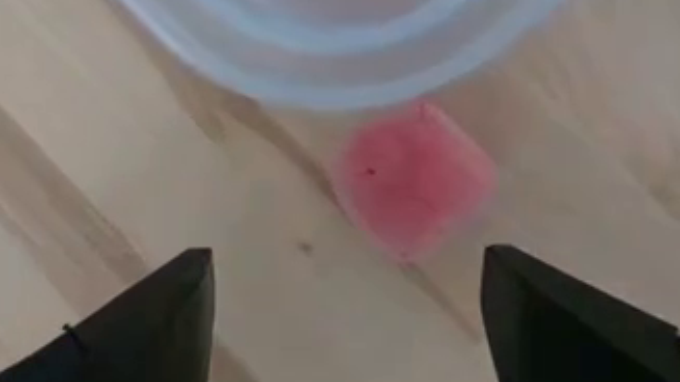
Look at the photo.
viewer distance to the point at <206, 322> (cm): 9.5
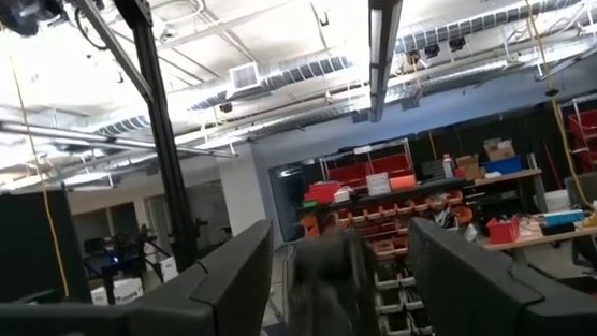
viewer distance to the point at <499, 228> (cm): 222.1
